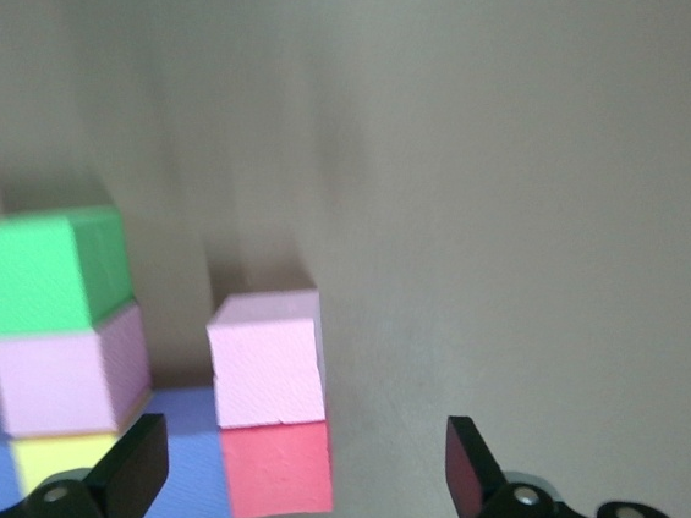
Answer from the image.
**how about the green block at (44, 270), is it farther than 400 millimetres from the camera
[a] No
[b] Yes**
a

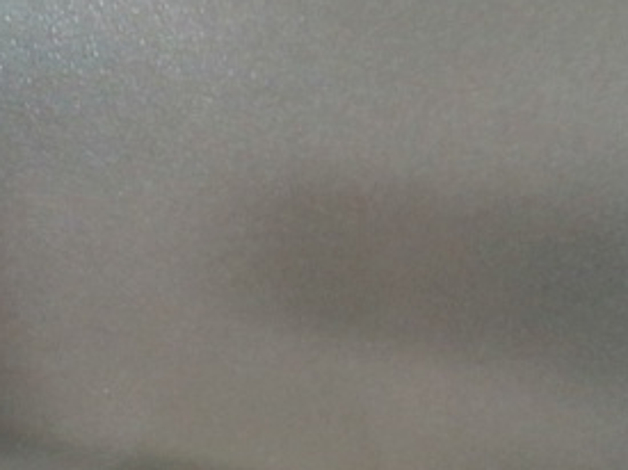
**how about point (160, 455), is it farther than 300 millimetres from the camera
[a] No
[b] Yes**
a

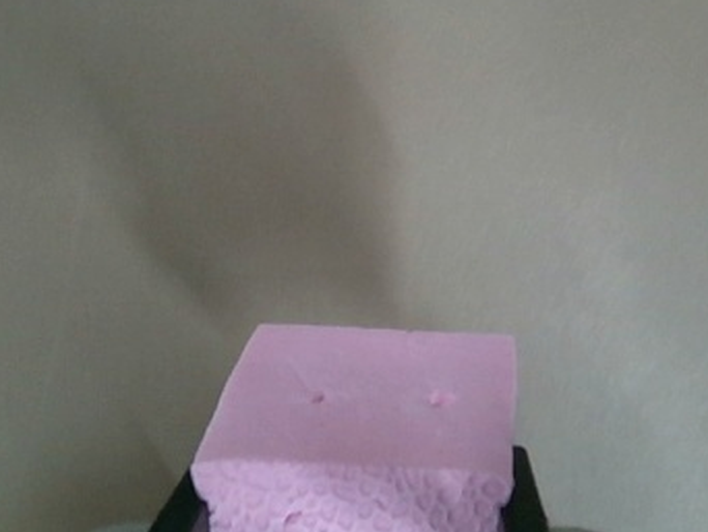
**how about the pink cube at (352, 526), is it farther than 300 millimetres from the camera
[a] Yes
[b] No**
b

